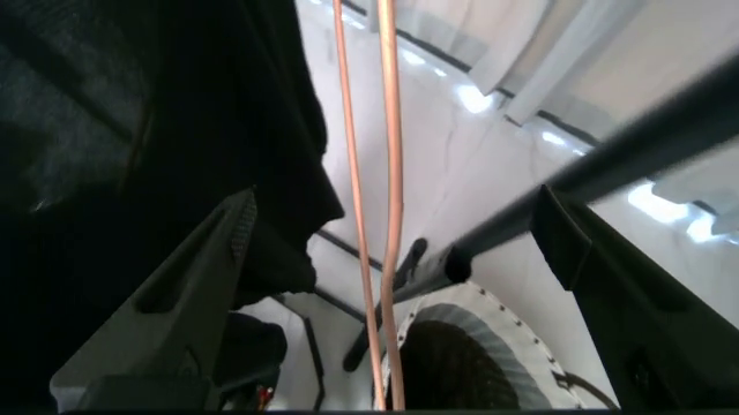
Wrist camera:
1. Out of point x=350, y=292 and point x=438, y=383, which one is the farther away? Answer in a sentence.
Comparing point x=438, y=383 and point x=350, y=292, the more distant object is point x=350, y=292.
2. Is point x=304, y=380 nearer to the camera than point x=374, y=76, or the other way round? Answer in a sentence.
The nearer to the camera, of point x=374, y=76 and point x=304, y=380, is point x=304, y=380.
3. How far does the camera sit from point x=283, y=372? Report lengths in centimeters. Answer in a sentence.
The distance from the camera to point x=283, y=372 is 73.9cm.
